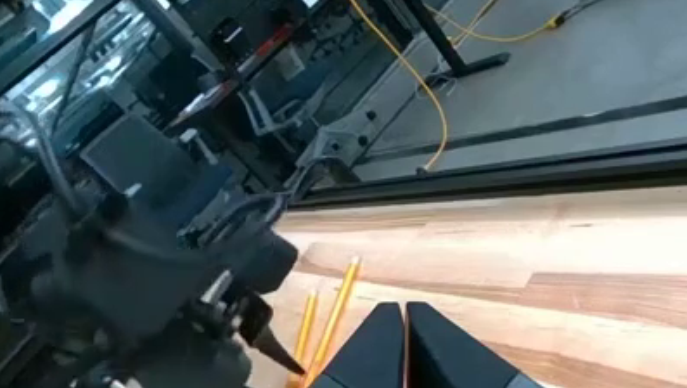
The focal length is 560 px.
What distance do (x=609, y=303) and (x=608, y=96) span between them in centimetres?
202.2

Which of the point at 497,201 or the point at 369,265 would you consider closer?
the point at 497,201

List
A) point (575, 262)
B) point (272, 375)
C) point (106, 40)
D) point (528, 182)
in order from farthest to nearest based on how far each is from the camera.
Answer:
point (106, 40) > point (272, 375) > point (528, 182) > point (575, 262)

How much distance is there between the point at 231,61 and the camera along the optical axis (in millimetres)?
2284

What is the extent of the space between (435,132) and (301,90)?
3.210 ft

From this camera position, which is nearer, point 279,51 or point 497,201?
point 497,201

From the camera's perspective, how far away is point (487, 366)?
0.247ft

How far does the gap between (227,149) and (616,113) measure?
6.282 feet

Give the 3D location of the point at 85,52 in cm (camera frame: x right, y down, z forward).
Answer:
(-148.5, -80.8, 328.4)

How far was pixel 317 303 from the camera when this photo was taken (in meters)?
0.510

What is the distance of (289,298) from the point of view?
55.9 cm

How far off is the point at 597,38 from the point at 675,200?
2477 millimetres

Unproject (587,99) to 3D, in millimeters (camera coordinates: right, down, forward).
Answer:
(936, -359, 2151)

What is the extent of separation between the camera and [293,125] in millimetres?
3417

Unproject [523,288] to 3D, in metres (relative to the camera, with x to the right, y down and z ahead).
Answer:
(0.112, 0.059, 0.343)

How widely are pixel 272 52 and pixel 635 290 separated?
7.315 ft

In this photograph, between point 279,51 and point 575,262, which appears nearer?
point 575,262

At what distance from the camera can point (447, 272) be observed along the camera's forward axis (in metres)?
0.410

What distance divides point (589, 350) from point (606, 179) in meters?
0.145

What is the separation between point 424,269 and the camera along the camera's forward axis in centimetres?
43.4

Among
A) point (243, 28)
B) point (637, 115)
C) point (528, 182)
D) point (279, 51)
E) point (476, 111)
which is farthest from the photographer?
point (476, 111)

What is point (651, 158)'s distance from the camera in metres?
0.345

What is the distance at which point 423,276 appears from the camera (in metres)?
0.427
